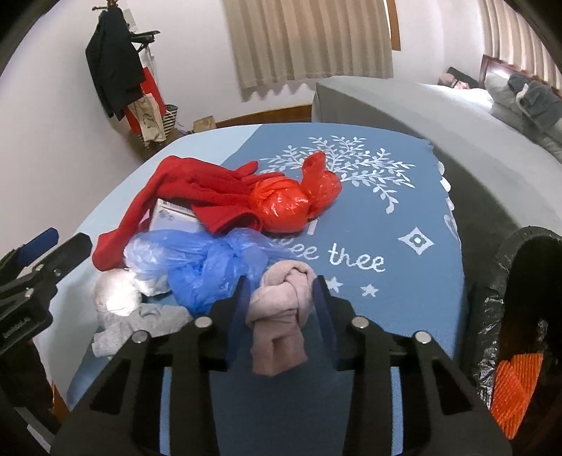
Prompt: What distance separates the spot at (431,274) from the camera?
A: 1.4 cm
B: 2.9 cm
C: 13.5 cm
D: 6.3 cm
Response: C

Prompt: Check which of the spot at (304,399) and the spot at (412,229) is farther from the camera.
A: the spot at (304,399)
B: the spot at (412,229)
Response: B

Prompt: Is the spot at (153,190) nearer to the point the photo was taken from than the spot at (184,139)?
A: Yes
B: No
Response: A

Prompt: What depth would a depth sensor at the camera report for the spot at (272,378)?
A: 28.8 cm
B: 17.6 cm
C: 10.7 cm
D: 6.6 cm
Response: C

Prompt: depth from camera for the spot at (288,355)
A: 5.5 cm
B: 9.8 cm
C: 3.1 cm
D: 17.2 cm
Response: B

